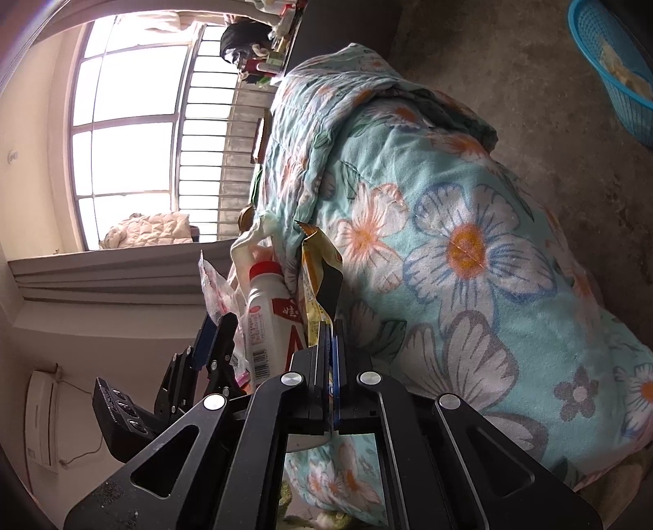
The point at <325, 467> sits 20.4 cm from the camera.
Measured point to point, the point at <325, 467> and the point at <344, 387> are 21.4 cm apart.
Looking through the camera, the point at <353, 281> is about 14.9 cm away.
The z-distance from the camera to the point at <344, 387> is 7.8 cm.
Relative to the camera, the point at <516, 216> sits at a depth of 8.1 cm.
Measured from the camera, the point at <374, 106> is 14.9 cm away.
